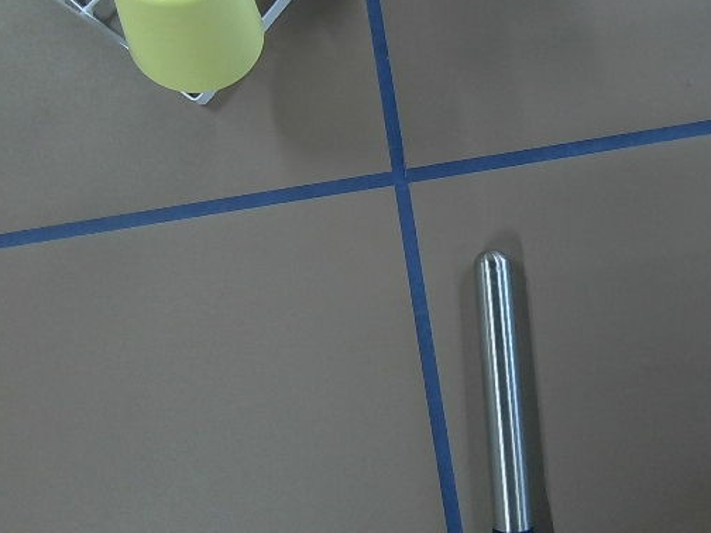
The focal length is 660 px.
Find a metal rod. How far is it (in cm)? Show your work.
Location: (494, 271)
Edges: (486, 393), (519, 391)
Size in the image = √((519 - 486)² + (393 - 391)²) = 33 px
True size ≈ 2.2 cm
Depth = focal length × true size / size in the image = 660 × 2.2 / 33 = 44.0 cm
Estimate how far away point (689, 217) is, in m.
0.44
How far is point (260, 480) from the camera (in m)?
0.43
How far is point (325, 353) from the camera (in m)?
0.44
